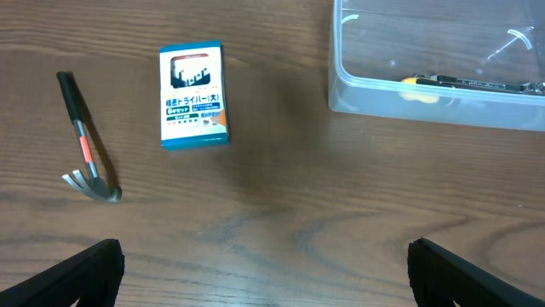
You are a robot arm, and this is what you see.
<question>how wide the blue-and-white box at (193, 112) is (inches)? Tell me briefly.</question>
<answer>Edge to edge, the blue-and-white box at (193, 112) spans 3.0 inches.</answer>
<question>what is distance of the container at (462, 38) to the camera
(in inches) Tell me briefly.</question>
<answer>From where the picture was taken, the container at (462, 38) is about 15.2 inches away.</answer>
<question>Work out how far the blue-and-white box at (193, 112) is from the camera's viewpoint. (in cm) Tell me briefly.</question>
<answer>Looking through the camera, the blue-and-white box at (193, 112) is about 32.6 centimetres away.</answer>
